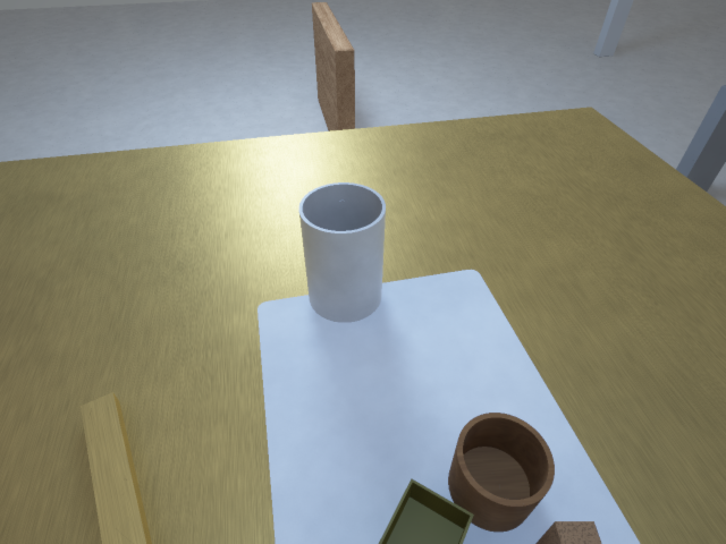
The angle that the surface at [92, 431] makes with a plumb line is 90 deg.
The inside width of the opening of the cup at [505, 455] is 5.5 cm.
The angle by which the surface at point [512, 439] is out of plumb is 1 deg.
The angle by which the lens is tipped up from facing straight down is 46 deg.
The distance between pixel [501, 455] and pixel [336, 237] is 21.1 cm.
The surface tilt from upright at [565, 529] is 89 deg.
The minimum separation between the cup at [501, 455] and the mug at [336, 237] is 15.4 cm.
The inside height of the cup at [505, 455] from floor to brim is 4.3 cm.
